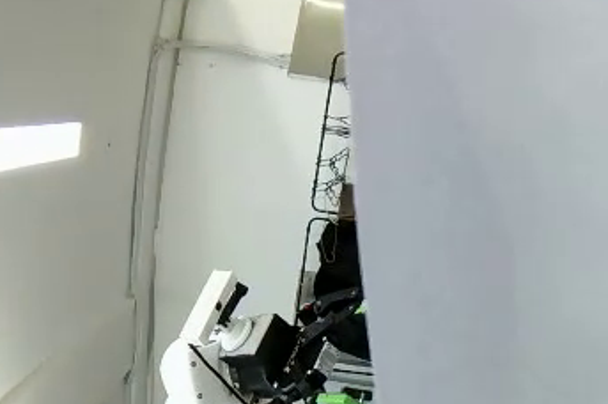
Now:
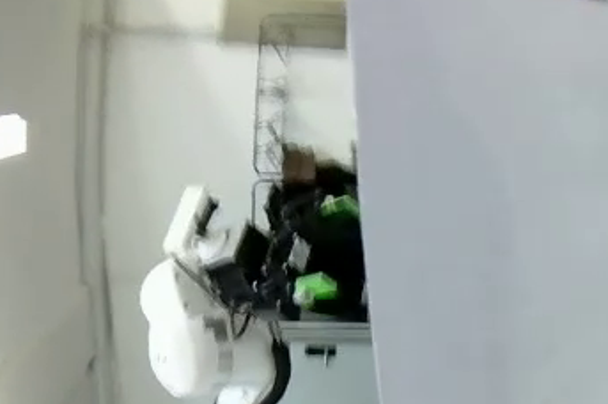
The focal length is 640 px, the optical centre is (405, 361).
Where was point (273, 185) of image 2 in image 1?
[329, 223]
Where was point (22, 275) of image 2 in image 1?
[65, 282]
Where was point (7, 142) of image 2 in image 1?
[60, 146]
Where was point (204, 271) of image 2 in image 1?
[224, 362]
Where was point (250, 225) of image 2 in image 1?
[280, 316]
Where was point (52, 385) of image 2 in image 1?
[83, 394]
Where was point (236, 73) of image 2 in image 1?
[304, 103]
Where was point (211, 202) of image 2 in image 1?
[239, 288]
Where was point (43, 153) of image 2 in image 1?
[97, 158]
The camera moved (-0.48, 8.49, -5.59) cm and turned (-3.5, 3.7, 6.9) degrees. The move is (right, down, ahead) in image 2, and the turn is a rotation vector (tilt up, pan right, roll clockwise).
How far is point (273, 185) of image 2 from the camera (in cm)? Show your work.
Match in image 1: (329, 223)
Lens distortion: too large to triangulate
Depth by eye ≈ 404.0 cm
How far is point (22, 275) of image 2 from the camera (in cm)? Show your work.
Match in image 1: (65, 282)
Lens distortion: too large to triangulate
Depth by eye ≈ 287.7 cm
